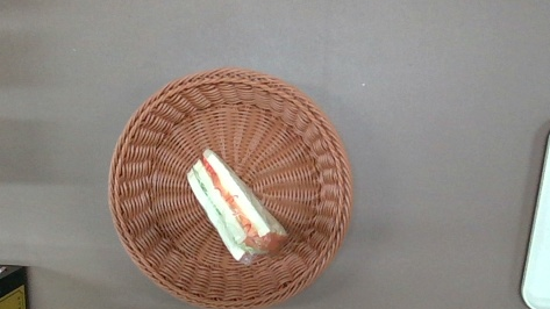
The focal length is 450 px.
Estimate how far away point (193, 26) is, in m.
0.556
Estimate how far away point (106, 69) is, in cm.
56.7
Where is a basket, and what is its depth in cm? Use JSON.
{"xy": [157, 228], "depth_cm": 59.0}
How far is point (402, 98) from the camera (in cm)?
56.8
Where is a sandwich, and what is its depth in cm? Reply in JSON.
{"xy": [235, 208], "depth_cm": 49.9}
